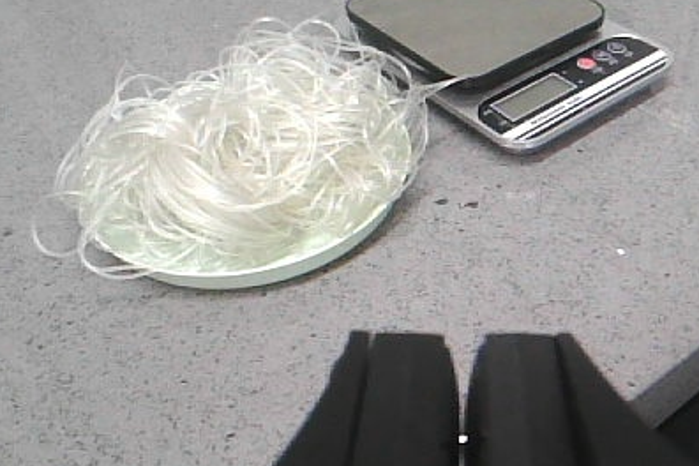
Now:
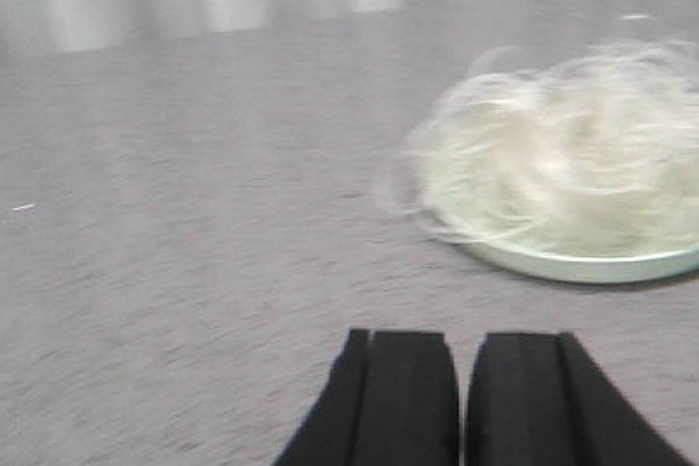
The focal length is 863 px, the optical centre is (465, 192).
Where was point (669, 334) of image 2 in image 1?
[340, 320]
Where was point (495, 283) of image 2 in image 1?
[174, 303]
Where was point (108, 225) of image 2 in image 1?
out of view
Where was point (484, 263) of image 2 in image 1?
[157, 285]
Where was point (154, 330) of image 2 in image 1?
out of view
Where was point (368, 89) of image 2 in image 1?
[7, 88]
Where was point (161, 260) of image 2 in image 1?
out of view
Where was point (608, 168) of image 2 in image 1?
[259, 176]
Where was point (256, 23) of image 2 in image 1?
out of view
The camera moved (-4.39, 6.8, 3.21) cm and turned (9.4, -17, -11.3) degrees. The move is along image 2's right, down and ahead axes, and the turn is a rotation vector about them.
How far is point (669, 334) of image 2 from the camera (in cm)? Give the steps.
In image 1: (340, 320)
Lens distortion: small
Corrected for the turn = (340, 320) rotated by (-9.4, 17, 11.3) degrees = (559, 467)
Shift in y = 467 - 334 = 133 px
Pixels from centre = 467 - 192 = 275 px
Depth = (focal length · move down - pixels from centre · move ahead) / shift = (863 · 6.8 - 275 · 3.21) / 133 = (5868.4 - 882.75) / 133 = 4985.65 / 133 = 37.5 cm
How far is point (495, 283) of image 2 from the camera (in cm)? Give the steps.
In image 1: (174, 303)
Lens distortion: small
Corrected for the turn = (174, 303) rotated by (-9.4, 17, 11.3) degrees = (406, 407)
Shift in y = 407 - 283 = 124 px
Pixels from centre = 407 - 192 = 215 px
Depth = (focal length · move down - pixels from centre · move ahead) / shift = (863 · 6.8 - 215 · 3.21) / 124 = (5868.4 - 690.15) / 124 = 5178.25 / 124 = 41.8 cm
